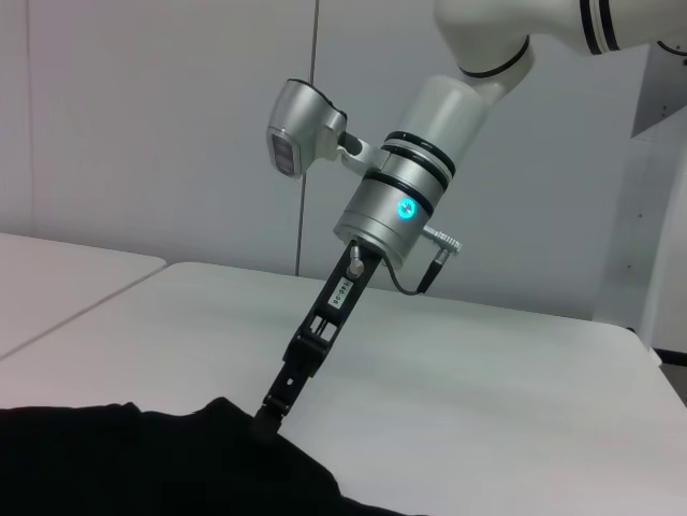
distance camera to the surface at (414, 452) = 0.463 meters
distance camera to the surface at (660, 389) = 0.603 meters
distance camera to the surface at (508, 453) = 0.474 meters
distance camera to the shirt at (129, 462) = 0.404 meters
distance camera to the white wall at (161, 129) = 0.835 meters
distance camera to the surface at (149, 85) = 0.822 meters
